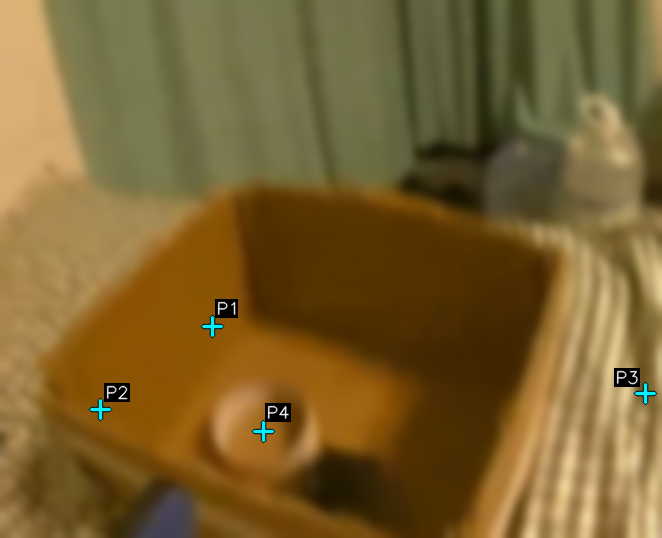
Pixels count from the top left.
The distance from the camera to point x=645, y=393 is 39.9 centimetres.
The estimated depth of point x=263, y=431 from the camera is 45.1 centimetres.
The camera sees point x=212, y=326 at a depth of 48.7 centimetres.
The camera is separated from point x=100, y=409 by 38.4 centimetres.
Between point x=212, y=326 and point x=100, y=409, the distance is 13.0 centimetres.
